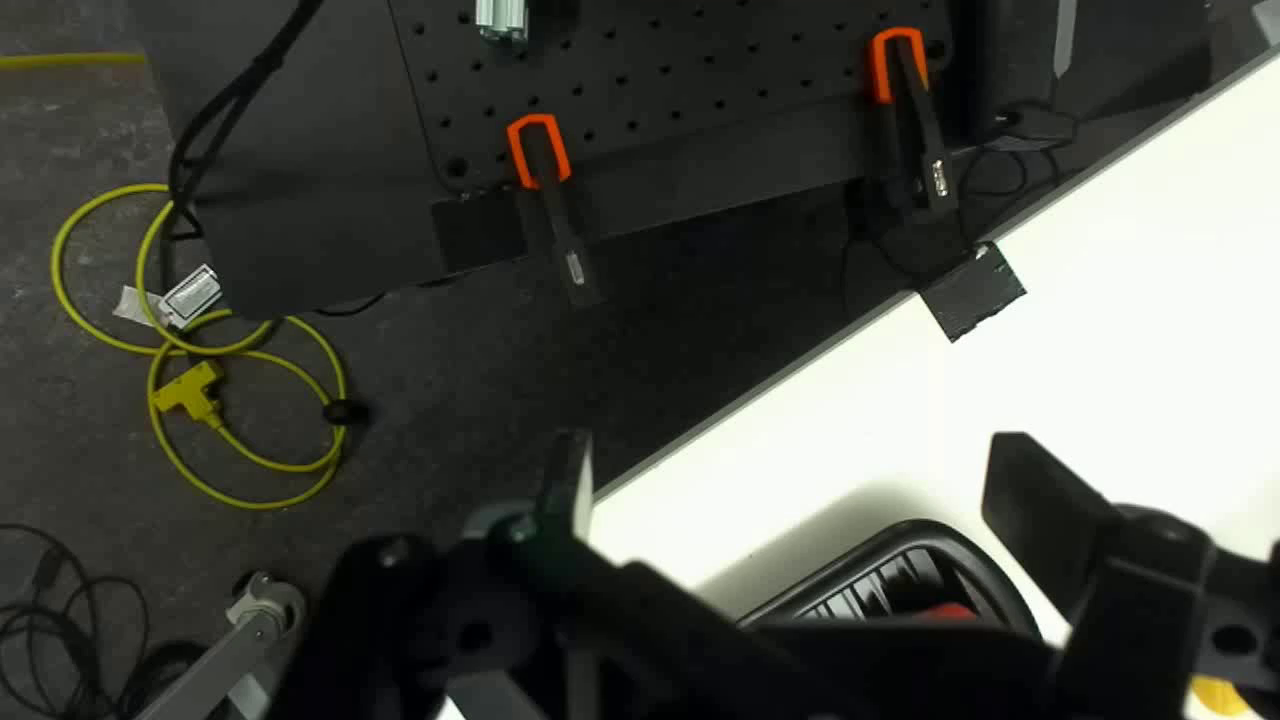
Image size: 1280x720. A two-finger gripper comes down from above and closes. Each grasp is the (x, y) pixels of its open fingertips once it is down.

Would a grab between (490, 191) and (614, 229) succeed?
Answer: Yes

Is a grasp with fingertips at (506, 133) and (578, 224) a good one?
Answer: No

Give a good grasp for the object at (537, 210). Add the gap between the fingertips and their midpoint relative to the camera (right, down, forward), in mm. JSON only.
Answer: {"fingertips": [[515, 206], [588, 201]], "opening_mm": 42, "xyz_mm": [-53, -92, 424]}

